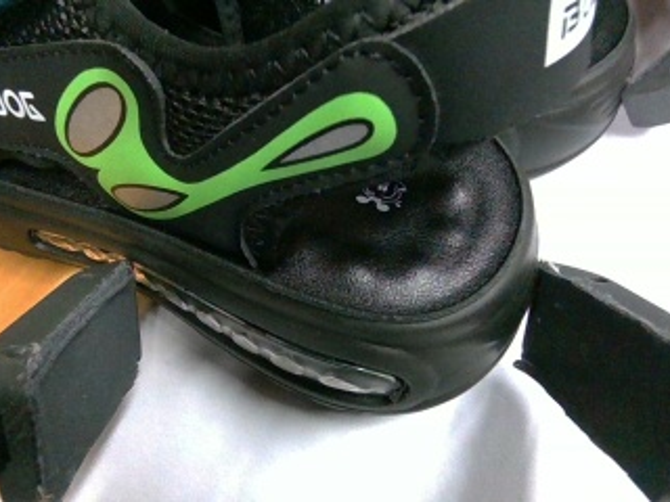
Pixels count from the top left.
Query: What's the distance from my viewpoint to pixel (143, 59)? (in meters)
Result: 0.074 m.
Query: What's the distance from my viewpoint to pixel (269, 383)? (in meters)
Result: 0.107 m.
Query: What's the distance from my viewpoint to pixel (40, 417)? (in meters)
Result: 0.056 m.
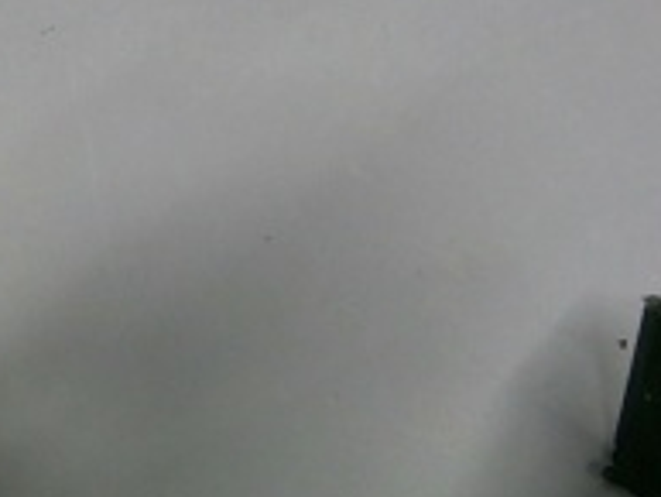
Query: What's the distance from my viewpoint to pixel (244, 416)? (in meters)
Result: 0.099 m.
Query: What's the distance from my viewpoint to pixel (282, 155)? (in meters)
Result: 0.120 m.
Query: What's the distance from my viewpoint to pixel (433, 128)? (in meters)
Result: 0.127 m.
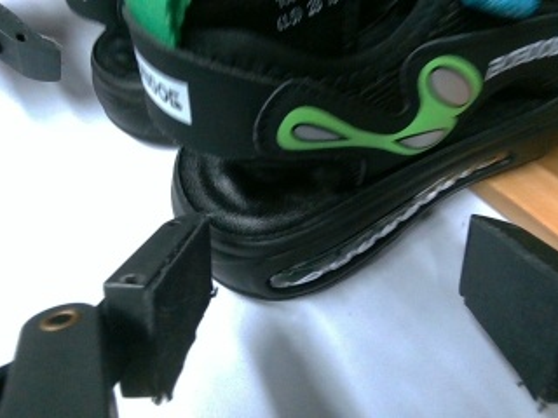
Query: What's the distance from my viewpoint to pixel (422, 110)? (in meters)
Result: 0.099 m.
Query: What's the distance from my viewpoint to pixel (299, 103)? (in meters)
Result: 0.087 m.
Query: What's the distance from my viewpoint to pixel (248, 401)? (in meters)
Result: 0.111 m.
